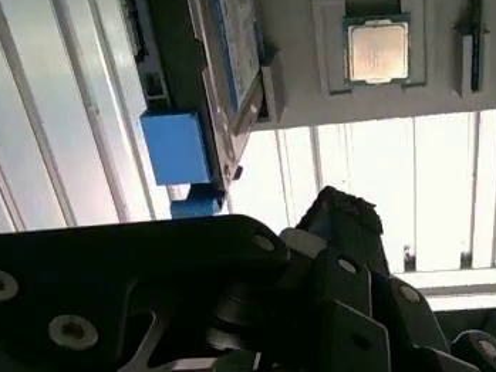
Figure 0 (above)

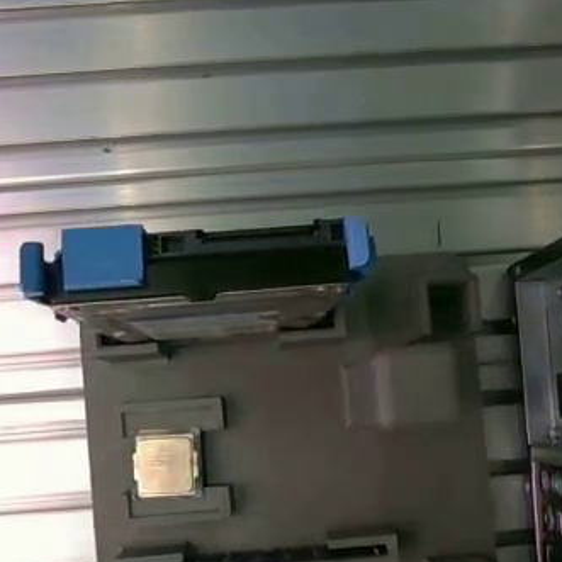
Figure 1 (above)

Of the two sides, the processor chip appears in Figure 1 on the left.
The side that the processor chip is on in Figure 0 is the right.
